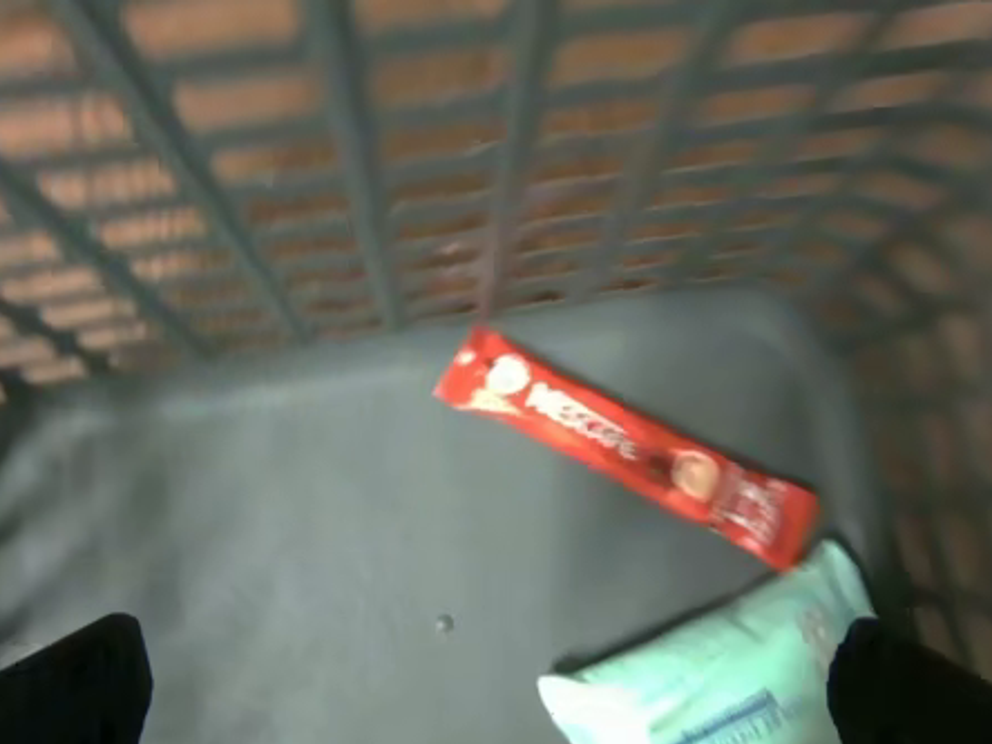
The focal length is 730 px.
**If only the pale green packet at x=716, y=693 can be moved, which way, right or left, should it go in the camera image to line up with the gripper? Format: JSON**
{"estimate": "left"}

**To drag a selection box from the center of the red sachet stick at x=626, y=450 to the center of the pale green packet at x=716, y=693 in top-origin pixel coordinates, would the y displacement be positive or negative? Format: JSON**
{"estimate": "positive"}

